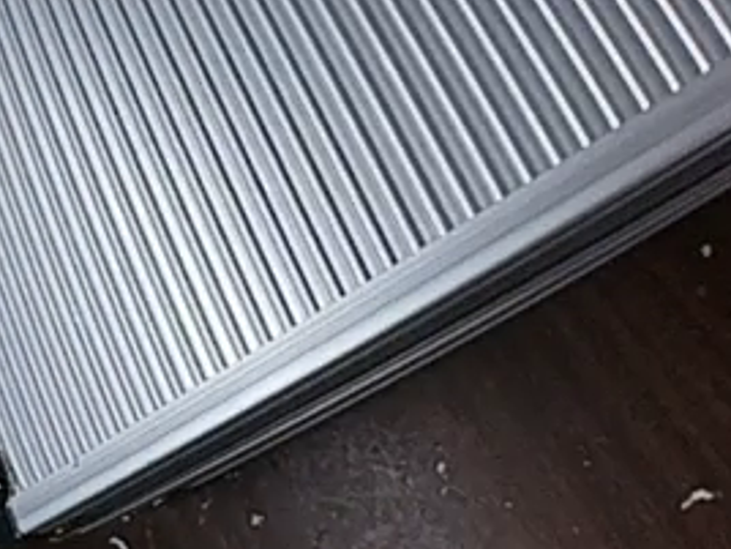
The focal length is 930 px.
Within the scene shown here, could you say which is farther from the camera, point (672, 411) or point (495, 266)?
point (672, 411)

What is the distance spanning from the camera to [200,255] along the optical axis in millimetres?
148

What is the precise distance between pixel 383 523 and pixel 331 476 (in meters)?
0.016

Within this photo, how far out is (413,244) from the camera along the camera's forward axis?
132mm

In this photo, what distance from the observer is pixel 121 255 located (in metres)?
0.155

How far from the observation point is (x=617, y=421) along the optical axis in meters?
0.182

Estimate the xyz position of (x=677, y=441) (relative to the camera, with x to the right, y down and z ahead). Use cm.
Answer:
(6.3, 3.3, 17.6)

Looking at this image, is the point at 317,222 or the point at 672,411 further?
the point at 672,411

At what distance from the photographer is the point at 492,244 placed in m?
0.128

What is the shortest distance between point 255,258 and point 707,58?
0.242ft

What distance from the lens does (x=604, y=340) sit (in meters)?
0.183

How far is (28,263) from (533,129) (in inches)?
3.80

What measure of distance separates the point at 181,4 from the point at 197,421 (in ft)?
0.229

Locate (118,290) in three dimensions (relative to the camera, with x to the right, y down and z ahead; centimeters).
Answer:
(-4.2, 0.3, 15.5)

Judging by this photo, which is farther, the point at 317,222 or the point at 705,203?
the point at 705,203

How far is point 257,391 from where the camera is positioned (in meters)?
0.144

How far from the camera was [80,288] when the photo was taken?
159 millimetres

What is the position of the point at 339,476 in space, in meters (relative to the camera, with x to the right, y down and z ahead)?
(-0.006, 0.046, 0.208)

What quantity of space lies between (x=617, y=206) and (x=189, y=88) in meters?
0.071

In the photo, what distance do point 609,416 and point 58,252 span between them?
0.112 m

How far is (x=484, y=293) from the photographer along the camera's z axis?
5.35 inches
